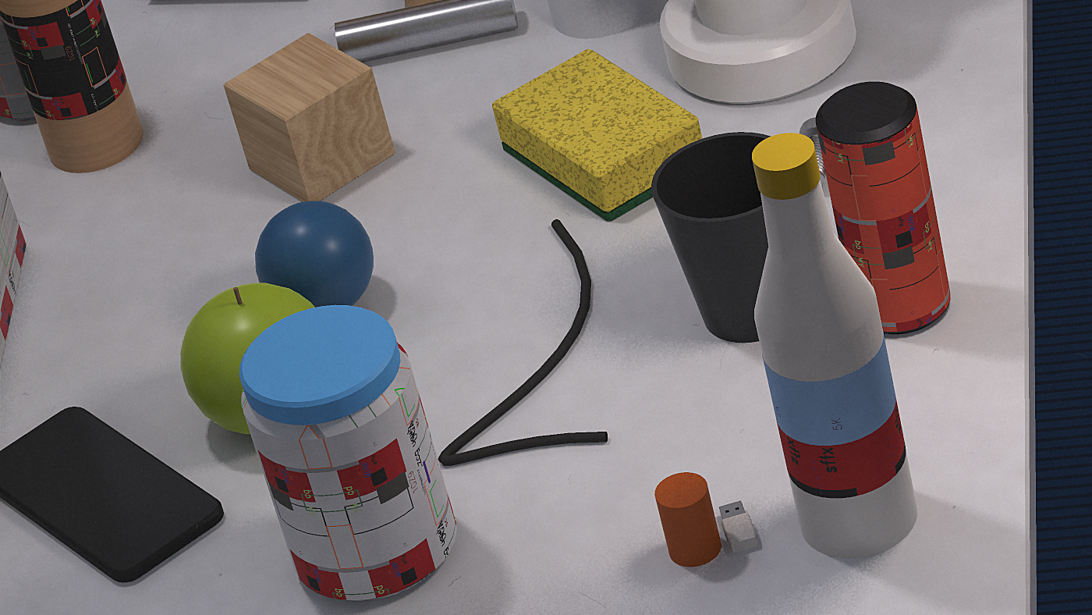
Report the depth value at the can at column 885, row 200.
~6.6 ft
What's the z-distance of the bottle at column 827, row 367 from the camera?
~6.1 ft
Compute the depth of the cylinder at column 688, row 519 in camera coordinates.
~6.4 ft
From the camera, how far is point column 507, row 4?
~7.8 ft
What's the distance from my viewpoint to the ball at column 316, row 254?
~7.0 ft
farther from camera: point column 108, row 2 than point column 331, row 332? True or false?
true
